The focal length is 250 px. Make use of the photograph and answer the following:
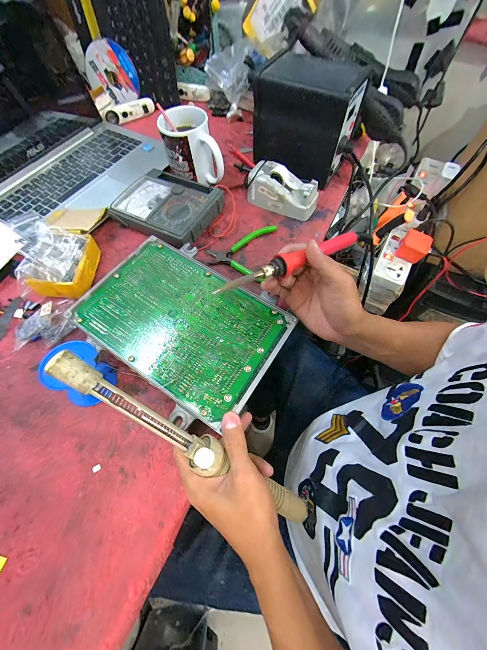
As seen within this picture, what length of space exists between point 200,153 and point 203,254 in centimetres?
17.8

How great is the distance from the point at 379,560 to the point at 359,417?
6.70 inches

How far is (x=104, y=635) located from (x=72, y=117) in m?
0.894

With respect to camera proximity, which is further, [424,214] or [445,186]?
[424,214]

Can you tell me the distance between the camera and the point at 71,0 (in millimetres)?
487

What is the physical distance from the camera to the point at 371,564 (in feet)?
0.662

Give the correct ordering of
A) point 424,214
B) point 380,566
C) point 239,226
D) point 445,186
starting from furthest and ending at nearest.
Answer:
1. point 424,214
2. point 445,186
3. point 239,226
4. point 380,566

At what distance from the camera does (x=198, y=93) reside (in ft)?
1.904

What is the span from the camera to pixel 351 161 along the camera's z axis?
1.534 ft

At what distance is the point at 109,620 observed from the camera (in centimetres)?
21.0

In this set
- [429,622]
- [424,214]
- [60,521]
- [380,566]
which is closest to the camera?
[429,622]

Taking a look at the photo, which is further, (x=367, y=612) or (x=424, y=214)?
(x=424, y=214)

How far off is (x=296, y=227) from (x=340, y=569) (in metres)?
0.439

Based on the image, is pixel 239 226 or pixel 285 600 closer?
pixel 285 600

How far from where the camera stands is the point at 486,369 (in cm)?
22.6

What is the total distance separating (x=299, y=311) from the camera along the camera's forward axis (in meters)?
0.315

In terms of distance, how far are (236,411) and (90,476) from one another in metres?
0.168

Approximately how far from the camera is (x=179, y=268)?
339 millimetres

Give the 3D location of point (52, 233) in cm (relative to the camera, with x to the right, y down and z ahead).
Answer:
(-27.5, -13.2, 35.3)

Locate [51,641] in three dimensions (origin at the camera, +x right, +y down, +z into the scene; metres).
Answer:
(-0.156, 0.257, 0.199)

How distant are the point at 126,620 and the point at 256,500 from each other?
15.3 cm

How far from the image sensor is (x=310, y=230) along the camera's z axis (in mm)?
409

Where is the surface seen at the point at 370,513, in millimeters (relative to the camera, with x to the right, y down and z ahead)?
(120, 178, 232)
